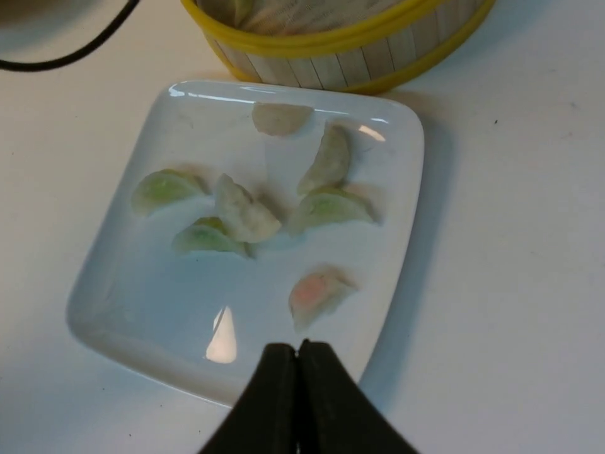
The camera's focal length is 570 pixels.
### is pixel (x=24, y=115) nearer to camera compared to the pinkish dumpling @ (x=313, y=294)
no

